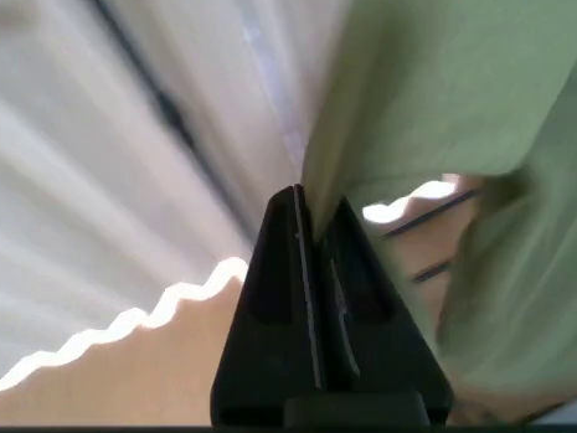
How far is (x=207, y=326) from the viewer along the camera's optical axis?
4.204 feet

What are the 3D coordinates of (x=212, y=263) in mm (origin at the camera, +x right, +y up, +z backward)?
(-233, -143, -1244)

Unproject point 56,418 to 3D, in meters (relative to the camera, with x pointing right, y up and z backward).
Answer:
(-0.736, -0.641, -1.261)

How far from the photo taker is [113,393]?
1.256m

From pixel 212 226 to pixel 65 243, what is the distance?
354 mm

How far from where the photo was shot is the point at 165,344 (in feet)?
4.236

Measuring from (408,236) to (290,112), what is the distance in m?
0.628

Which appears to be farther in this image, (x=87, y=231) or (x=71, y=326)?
(x=71, y=326)

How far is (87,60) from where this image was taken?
618mm

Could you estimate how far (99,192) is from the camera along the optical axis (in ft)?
2.597

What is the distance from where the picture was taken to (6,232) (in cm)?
83.1

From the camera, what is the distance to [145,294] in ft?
4.089

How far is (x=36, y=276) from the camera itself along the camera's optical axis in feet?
3.233

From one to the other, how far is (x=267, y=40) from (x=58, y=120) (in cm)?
37.1

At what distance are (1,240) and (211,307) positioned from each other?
0.639 meters

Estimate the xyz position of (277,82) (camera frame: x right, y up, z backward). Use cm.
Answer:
(-2.1, 24.3, -73.6)

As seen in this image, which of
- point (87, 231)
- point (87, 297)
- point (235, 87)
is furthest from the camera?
point (87, 297)

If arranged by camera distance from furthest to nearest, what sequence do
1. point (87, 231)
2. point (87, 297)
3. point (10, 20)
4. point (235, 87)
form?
1. point (87, 297)
2. point (87, 231)
3. point (235, 87)
4. point (10, 20)

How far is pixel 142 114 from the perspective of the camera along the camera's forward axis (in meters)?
0.709

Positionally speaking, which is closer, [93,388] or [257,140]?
[257,140]

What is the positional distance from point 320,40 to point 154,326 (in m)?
1.035

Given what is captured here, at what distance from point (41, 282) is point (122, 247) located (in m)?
0.231

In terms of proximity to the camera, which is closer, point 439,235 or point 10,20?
point 10,20
